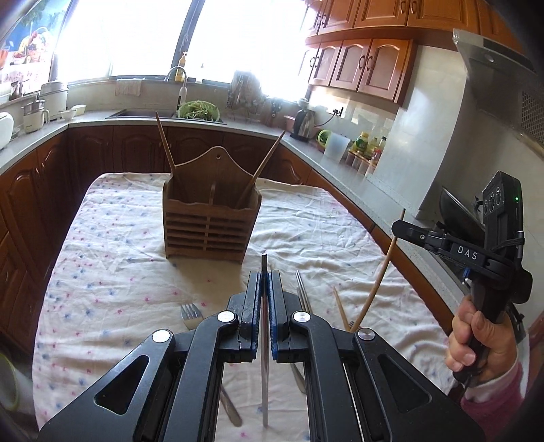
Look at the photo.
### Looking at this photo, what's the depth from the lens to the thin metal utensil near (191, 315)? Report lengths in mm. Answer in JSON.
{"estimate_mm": 260}

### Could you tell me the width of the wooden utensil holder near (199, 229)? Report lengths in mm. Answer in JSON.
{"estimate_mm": 145}

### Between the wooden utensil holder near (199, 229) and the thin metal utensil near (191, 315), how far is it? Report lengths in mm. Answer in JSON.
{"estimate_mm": 132}

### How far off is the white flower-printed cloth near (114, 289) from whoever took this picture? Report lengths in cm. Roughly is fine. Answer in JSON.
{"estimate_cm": 25}

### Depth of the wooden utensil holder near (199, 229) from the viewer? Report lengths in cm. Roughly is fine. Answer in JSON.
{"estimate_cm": 32}

